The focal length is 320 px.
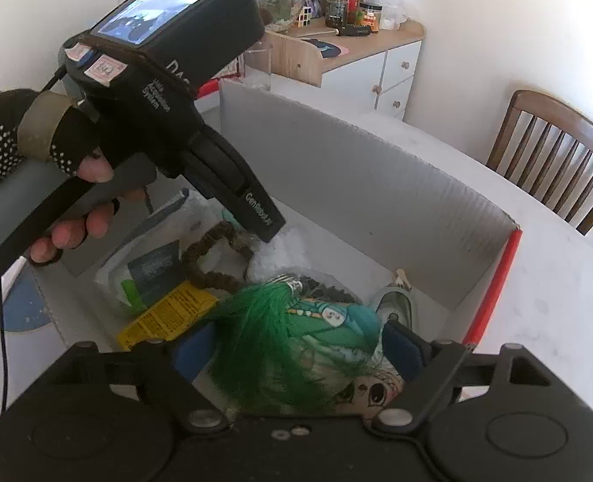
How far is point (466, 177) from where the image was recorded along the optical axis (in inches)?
14.72

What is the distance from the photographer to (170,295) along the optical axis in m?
0.213

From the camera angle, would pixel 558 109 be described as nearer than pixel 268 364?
No

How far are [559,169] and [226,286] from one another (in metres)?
1.051

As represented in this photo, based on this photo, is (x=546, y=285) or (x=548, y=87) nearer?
(x=546, y=285)

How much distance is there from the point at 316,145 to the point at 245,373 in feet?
0.584

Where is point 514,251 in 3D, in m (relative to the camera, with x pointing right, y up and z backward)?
(0.125, -0.005, -0.155)

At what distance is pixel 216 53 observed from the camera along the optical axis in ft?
0.388

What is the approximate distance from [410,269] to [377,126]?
261 mm

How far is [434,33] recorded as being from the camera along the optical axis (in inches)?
31.92

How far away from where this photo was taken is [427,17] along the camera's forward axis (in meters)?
0.788

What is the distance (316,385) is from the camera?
0.148m

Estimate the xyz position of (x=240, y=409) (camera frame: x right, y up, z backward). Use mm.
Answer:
(-30, -90, -155)

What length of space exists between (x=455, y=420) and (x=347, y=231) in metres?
0.234

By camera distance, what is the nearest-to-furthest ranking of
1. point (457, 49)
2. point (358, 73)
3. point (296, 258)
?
point (296, 258) < point (358, 73) < point (457, 49)

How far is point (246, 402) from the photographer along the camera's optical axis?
15.2 centimetres

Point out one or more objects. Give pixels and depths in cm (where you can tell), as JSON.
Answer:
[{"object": "brown braided cord", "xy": [208, 257]}, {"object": "yellow packet", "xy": [169, 314], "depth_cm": 20.3}, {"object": "green tasselled doll", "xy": [290, 344], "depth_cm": 14.8}]

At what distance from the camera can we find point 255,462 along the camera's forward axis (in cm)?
4.4
